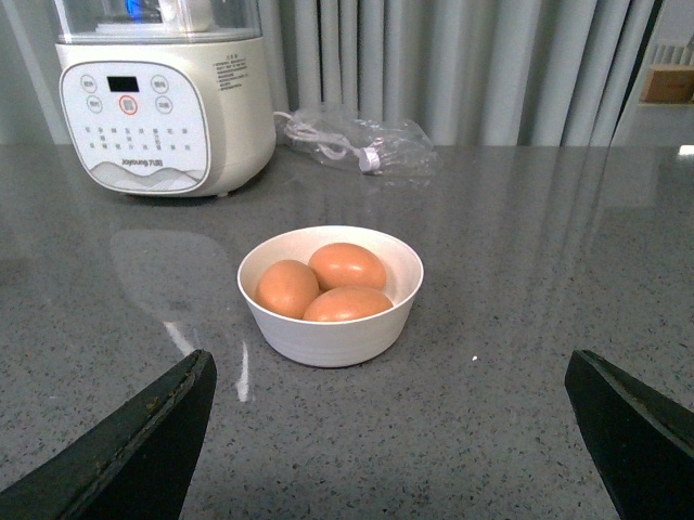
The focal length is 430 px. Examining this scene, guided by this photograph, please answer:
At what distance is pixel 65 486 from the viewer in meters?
0.061

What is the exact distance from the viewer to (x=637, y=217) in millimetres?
451

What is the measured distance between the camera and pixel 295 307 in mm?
265

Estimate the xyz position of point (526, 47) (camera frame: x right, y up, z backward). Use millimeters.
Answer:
(262, 321, -627)

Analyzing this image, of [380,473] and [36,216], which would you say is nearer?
[380,473]

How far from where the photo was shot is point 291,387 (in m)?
0.252

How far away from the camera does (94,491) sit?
0.062 meters

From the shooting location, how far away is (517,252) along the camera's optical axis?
1.271 ft

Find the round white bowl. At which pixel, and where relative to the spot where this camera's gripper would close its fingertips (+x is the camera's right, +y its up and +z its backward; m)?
(330, 340), offset (-0.018, -0.019, -0.138)

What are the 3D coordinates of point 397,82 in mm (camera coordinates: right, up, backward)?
(76, 280, -659)

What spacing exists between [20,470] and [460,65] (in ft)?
2.235

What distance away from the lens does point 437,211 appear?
0.471 metres

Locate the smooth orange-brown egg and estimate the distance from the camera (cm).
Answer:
[348,267], 29.6 cm

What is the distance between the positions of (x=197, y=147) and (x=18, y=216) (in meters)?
0.226

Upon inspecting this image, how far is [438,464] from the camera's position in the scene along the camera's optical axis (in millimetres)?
208

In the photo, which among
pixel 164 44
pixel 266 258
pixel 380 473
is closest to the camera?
pixel 380 473

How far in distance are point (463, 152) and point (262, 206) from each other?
34.7cm

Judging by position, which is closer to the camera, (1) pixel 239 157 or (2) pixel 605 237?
(2) pixel 605 237

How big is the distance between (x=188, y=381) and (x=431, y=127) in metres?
0.700
